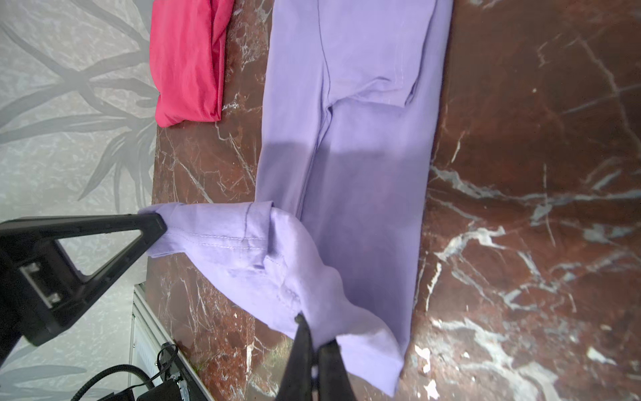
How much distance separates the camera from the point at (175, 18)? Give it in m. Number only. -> 0.368
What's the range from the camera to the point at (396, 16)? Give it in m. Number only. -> 0.173
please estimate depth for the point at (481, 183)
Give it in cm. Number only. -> 14.8
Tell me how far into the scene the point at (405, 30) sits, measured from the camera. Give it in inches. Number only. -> 6.6
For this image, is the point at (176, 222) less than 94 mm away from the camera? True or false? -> false
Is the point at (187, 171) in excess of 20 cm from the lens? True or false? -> true
